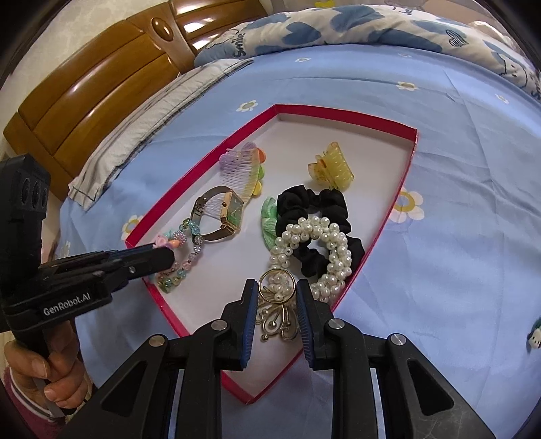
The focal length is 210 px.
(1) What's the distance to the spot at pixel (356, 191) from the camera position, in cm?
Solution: 18 centimetres
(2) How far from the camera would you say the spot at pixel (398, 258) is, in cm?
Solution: 14 centimetres
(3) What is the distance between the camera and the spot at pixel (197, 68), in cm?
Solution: 61 centimetres
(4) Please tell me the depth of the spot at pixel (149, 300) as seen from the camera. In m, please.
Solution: 0.17 metres
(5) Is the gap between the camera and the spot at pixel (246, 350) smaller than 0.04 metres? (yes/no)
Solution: No
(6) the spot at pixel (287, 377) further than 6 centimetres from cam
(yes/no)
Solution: Yes
